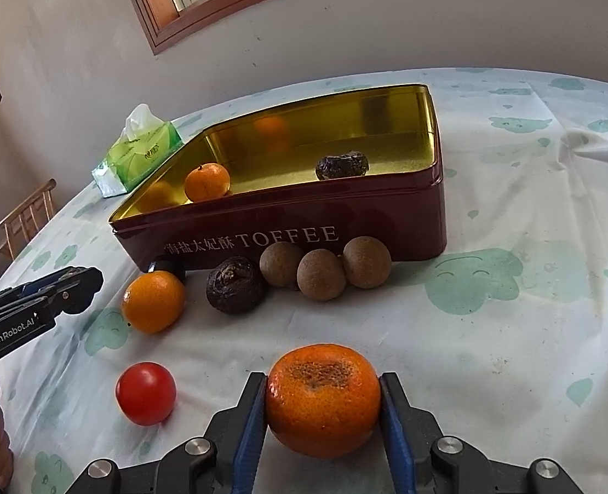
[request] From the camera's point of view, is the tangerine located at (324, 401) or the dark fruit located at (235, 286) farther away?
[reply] The dark fruit sits farther back.
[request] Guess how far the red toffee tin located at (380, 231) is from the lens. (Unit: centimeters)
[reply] The red toffee tin located at (380, 231) sits about 16.6 centimeters away.
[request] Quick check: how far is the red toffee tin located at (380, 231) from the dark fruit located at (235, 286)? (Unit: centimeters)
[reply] I get 8.0 centimeters.
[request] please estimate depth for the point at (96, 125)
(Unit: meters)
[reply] It's 1.221 meters away.
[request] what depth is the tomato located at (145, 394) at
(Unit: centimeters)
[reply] Its depth is about 13.0 centimeters.
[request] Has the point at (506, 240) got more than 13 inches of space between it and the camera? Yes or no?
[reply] no
